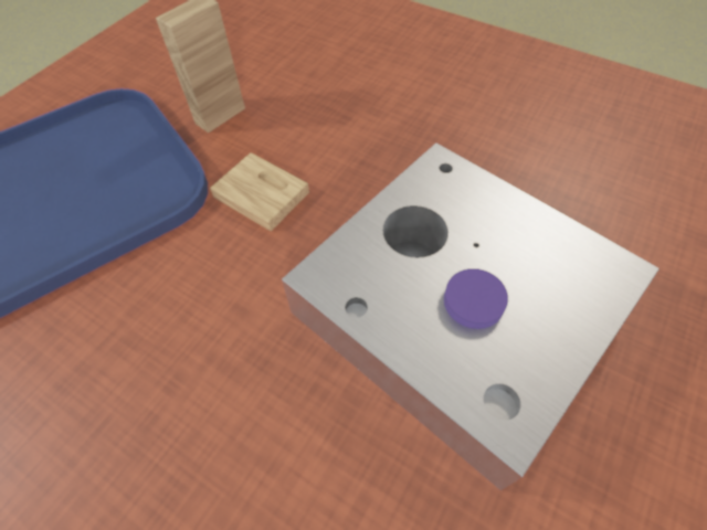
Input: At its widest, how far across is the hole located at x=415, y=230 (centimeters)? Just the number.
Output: 4
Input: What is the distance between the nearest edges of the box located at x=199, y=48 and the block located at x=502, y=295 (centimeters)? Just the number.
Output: 19
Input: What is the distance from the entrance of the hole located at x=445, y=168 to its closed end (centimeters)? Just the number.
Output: 1
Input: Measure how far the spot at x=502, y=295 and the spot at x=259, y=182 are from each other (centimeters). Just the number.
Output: 22
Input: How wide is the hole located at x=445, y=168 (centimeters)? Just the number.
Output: 1
